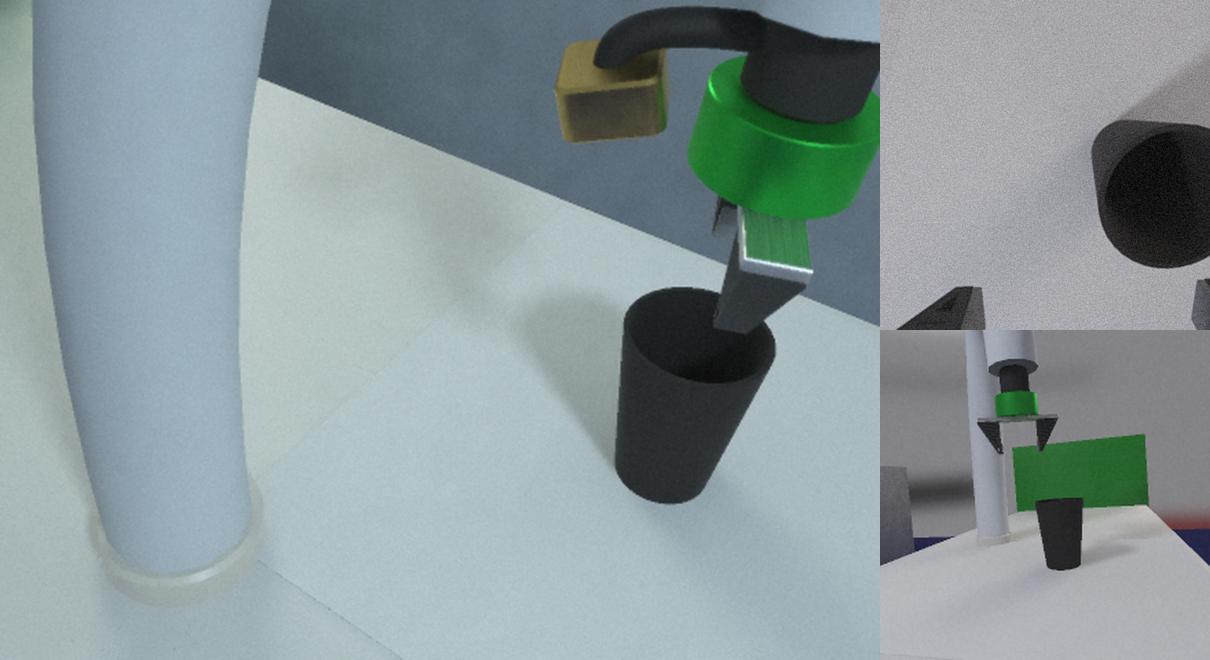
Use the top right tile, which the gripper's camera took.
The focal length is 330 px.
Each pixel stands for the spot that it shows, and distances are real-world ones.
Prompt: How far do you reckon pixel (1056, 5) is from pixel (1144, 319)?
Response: ~29.2cm

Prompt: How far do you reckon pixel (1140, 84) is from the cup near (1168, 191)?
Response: ~8.6cm

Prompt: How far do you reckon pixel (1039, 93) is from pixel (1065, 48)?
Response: ~3.9cm

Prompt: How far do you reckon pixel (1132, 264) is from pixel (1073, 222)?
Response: ~7.0cm

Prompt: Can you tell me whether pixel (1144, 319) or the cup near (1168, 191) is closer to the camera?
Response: the cup near (1168, 191)

